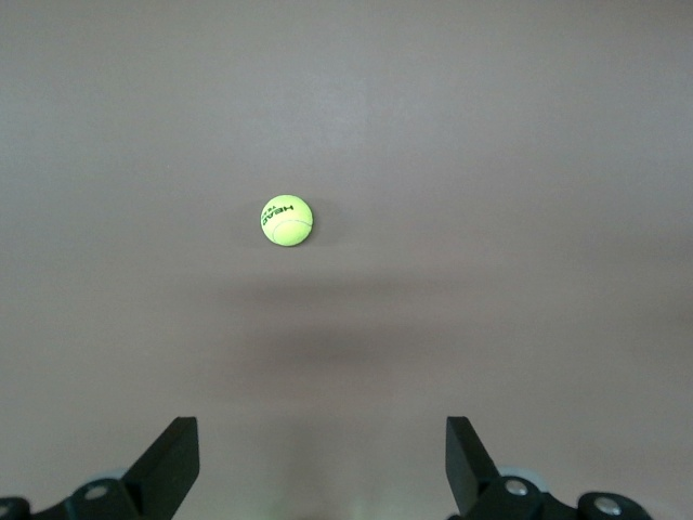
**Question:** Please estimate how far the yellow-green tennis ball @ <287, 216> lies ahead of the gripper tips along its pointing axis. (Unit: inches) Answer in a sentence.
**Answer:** In the pointing direction, the distance still to close between the jaws and the yellow-green tennis ball @ <287, 216> is 14.5 in.

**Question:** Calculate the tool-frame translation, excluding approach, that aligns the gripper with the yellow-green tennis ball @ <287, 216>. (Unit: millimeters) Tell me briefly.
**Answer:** Move the gripper 68 mm left and 91 mm up.

